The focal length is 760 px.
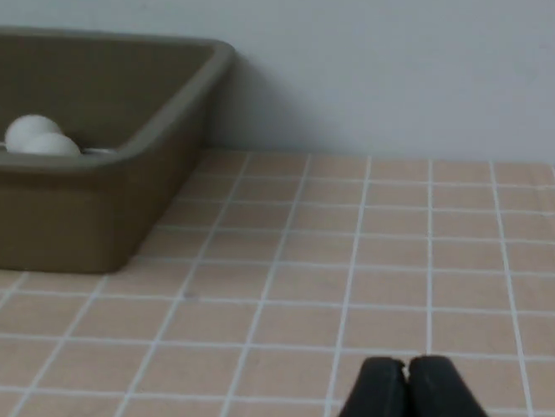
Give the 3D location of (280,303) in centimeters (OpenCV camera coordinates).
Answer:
(0.2, 5.4, 43.3)

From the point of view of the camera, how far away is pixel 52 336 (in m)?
0.420

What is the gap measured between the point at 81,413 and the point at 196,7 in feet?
1.069

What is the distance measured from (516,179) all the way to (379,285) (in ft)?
0.583

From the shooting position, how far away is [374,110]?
0.589 meters

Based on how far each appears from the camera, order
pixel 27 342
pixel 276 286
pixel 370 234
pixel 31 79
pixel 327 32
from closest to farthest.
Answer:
pixel 27 342, pixel 276 286, pixel 370 234, pixel 327 32, pixel 31 79

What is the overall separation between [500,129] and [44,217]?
1.095ft

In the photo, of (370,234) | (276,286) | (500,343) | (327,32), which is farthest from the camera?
(327,32)

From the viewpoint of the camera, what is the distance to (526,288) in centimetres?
43.2

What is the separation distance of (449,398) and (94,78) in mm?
544

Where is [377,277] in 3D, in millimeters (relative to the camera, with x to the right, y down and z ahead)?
(59, 41, 450)

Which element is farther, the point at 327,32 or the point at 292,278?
the point at 327,32

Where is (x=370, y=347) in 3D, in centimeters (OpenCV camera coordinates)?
(4.8, 7.3, 39.3)

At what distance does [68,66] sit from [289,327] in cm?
30.2

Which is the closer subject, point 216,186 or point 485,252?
point 485,252

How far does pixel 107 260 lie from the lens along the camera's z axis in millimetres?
459

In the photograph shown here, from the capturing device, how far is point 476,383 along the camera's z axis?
0.364 meters

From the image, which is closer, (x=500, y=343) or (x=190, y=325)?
(x=500, y=343)

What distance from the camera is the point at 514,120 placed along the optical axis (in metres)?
0.567

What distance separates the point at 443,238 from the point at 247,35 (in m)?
0.220

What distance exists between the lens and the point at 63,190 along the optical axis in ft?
1.370

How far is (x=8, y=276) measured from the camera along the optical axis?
0.473m
